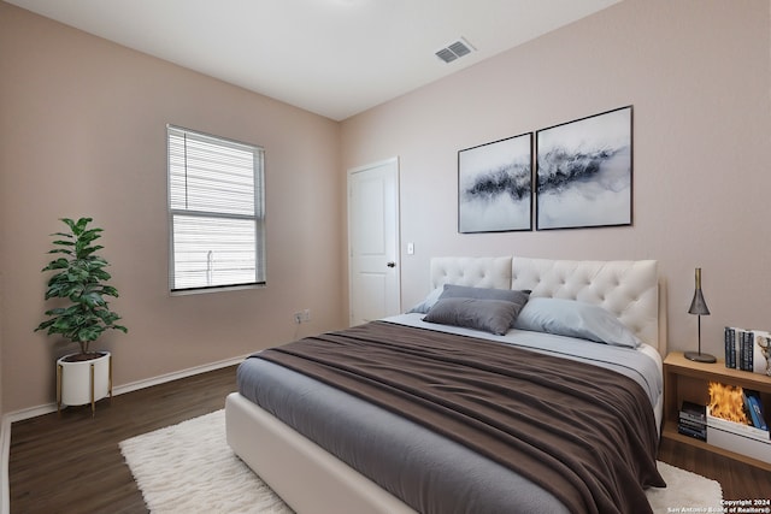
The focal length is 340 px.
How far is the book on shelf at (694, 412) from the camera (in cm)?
197.4
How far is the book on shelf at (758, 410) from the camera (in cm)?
182.0
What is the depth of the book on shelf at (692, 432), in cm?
193.3
